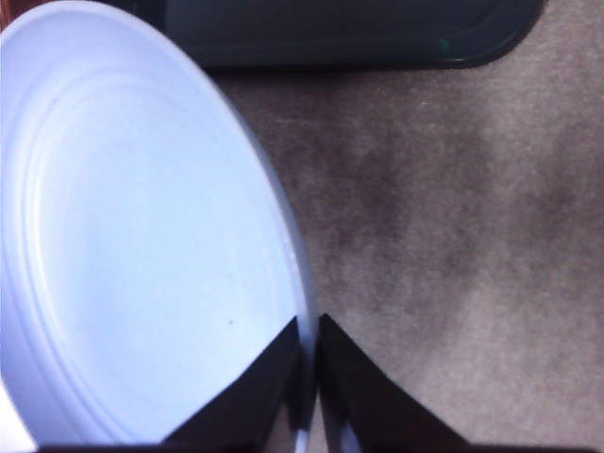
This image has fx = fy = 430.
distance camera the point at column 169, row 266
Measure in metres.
It's about 0.159 m away.

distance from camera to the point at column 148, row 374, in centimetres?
It's 17.8 cm away.

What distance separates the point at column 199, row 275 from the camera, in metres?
0.150 m, roughly.

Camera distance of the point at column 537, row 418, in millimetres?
Somewhere near 155 mm.

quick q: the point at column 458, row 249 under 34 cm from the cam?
yes

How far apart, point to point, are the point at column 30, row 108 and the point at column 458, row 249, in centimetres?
Roughly 17.7 cm in a straight line.

